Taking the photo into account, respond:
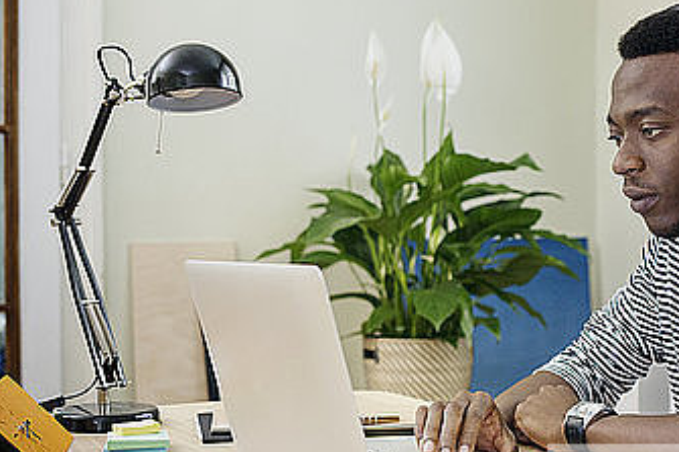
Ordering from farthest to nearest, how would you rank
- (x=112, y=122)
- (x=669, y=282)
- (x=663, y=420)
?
(x=112, y=122), (x=669, y=282), (x=663, y=420)

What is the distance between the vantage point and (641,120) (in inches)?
59.1

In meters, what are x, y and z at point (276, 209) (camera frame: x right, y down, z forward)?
(-0.17, -0.04, 3.26)

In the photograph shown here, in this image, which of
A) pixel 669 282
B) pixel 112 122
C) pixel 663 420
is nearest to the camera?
pixel 663 420

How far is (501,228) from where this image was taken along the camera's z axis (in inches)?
117

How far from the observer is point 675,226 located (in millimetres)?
1512

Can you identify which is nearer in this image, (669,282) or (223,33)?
(669,282)

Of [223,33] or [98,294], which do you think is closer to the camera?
[98,294]

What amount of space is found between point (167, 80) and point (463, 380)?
1475 mm

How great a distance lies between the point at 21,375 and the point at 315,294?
6.74ft

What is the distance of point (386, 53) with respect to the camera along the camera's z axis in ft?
11.2

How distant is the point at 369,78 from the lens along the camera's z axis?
338 cm

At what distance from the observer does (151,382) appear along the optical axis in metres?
3.06

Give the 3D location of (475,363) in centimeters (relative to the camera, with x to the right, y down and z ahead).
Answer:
(40, 41, 339)

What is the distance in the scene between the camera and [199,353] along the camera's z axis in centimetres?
310

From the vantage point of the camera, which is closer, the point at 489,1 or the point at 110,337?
the point at 110,337

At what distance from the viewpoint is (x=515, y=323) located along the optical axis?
3446 millimetres

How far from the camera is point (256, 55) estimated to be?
326 centimetres

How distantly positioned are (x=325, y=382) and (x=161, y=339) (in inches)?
79.9

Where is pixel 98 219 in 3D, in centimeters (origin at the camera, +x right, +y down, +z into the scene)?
(-61, -1, 302)

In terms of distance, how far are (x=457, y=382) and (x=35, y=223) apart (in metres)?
1.13

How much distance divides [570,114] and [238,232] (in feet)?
3.89

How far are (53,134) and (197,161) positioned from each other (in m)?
0.38
